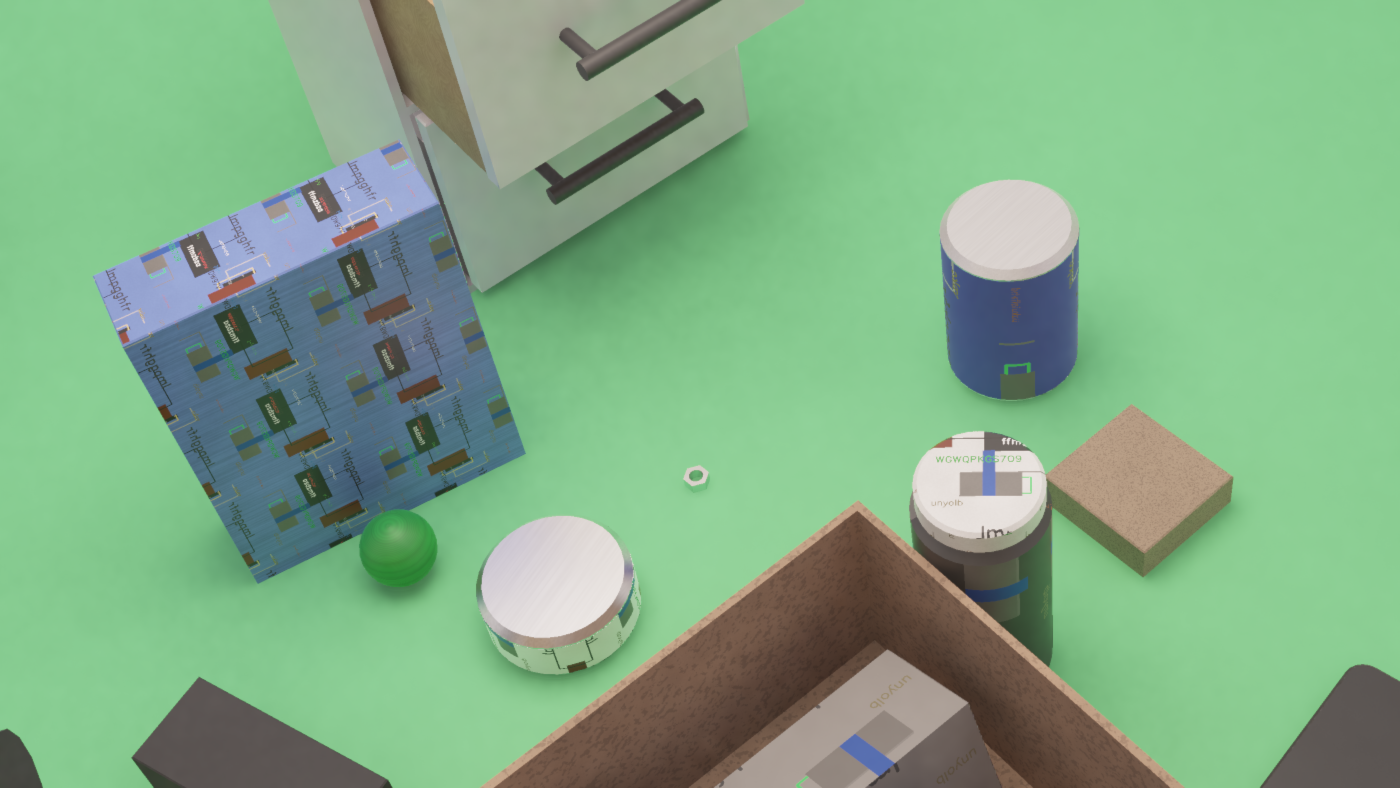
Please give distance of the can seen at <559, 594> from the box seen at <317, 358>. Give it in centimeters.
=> 17.6 cm or so.
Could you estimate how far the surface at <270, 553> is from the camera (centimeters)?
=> The depth is 109.1 cm.
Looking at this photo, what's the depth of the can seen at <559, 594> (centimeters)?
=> Roughly 102.8 cm from the viewpoint.
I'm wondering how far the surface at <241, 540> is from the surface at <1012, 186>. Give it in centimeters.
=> Around 46.4 cm.
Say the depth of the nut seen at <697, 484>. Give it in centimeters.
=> I'd say 109.6 cm.
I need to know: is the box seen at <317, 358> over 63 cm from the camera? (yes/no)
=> Yes.
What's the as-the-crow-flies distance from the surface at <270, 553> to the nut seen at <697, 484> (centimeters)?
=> roughly 24.1 cm
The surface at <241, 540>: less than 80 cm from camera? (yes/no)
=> No.
